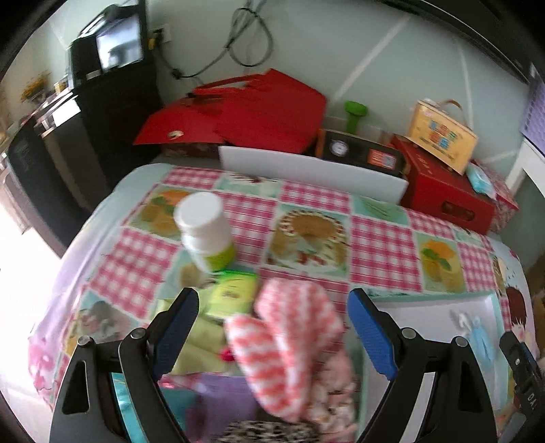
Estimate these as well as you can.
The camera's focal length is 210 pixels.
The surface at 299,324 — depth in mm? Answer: 181
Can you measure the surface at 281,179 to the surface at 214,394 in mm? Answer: 397
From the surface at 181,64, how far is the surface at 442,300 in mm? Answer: 942
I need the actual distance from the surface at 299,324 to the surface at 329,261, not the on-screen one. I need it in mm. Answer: 122
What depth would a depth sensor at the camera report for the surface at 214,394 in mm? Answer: 159
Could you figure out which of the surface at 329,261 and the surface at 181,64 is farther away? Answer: surface at 181,64
